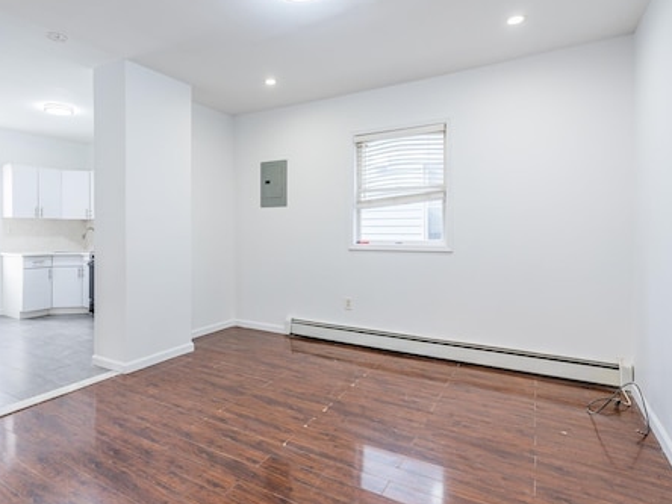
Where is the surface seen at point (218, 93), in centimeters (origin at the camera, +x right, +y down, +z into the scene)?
(-129, -174, 425)

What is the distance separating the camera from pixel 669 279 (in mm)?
2523

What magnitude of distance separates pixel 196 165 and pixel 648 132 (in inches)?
161

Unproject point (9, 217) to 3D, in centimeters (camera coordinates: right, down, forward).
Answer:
(-478, -51, 541)

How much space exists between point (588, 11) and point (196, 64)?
3.01 metres

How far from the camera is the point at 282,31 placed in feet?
9.60

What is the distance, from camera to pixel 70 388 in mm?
3033

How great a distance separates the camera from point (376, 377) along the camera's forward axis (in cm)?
361

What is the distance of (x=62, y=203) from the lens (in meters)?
5.91

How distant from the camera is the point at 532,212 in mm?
3763

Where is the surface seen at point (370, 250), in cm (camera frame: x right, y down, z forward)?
(33, -3, 446)

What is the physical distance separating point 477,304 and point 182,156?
3.17 meters

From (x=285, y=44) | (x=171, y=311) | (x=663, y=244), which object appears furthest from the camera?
(x=171, y=311)

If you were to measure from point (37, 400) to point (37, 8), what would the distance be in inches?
108

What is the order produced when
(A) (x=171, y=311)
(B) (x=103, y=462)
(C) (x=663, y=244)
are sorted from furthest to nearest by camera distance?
(A) (x=171, y=311) → (C) (x=663, y=244) → (B) (x=103, y=462)

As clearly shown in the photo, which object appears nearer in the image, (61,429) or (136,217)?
(61,429)

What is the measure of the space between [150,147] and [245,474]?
282 cm

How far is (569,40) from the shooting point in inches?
134

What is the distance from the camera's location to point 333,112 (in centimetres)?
457

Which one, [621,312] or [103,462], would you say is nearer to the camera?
[103,462]

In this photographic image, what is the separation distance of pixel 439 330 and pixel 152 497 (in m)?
2.97

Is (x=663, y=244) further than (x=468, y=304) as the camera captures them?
No

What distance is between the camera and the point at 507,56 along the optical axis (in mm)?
3675
